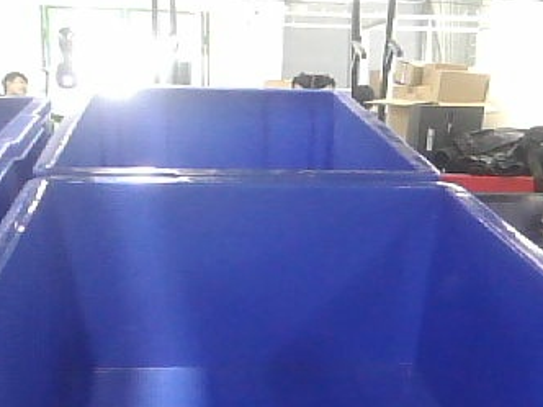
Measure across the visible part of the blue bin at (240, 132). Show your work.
Real size ≈ 34.5 cm
Edges: (61, 130), (393, 134)
Size in the image = sqrt((393 - 61)^2 + (134 - 130)^2) = 332 px
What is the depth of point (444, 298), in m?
0.664
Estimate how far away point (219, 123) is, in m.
1.097
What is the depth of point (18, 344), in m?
0.497
